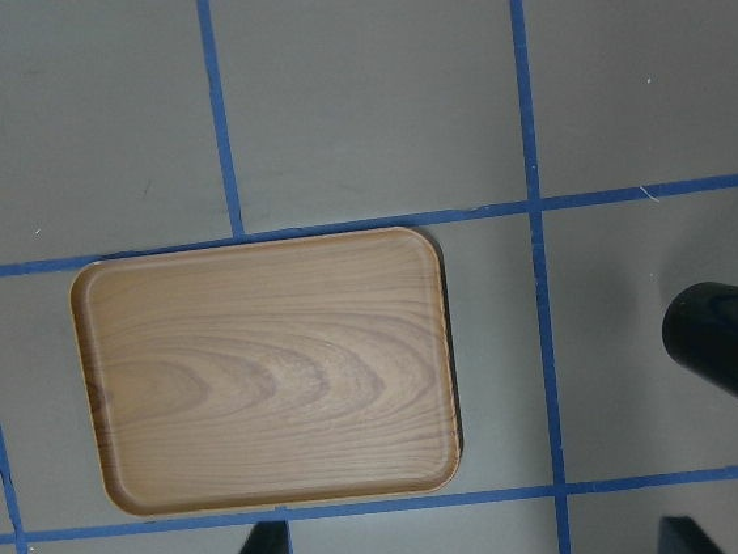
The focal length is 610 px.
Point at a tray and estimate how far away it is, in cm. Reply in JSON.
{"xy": [271, 372], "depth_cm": 51.6}
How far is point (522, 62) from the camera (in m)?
0.47
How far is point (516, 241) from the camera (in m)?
0.49
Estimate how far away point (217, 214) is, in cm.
50.2
